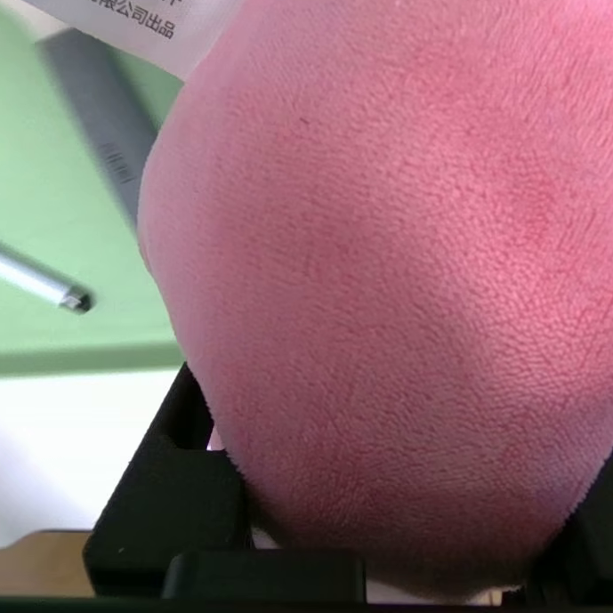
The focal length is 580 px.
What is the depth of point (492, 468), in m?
0.074
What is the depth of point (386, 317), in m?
0.070
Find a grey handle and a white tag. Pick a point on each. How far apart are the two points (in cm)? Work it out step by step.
Grey handle: at (116, 122), depth ≈ 18.3 cm
White tag: at (159, 13), depth ≈ 17.6 cm
Offset across the image ≈ 3.5 cm
Depth offset = 18.3 − 17.6 = 0.7 cm
Total distance = √(offset across the image² + depth offset²) = √(3.5² + 0.7²) = 3.6 cm
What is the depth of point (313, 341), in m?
0.073
